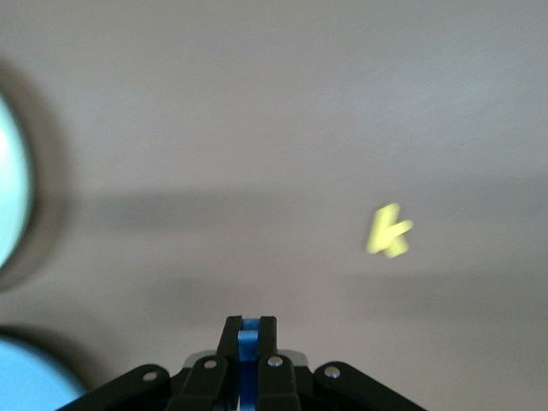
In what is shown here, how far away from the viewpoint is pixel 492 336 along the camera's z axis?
0.258 m

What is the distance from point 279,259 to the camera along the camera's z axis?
0.260 meters

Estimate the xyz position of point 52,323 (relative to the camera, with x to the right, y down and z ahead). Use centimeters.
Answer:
(-18.3, 9.8, 28.0)

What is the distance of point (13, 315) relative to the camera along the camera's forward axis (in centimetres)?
28.0

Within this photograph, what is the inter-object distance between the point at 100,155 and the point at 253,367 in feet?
0.672

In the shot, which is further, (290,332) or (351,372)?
(290,332)

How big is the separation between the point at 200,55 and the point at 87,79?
87 mm

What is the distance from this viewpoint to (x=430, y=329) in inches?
10.25

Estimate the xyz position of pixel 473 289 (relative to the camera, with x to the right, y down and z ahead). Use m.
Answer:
(0.149, 0.063, 0.254)

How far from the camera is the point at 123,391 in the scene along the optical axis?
10.0cm

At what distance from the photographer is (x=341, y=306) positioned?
0.262m

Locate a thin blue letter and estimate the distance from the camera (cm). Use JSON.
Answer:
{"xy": [247, 344], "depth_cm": 13.4}

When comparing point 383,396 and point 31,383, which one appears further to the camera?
point 31,383

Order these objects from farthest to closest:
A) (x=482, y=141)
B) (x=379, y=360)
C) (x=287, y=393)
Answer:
(x=379, y=360)
(x=482, y=141)
(x=287, y=393)

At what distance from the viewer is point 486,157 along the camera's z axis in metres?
0.242

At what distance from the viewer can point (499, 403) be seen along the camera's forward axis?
0.265 meters

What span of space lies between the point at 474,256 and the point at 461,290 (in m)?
0.027

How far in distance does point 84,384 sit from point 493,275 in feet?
1.115
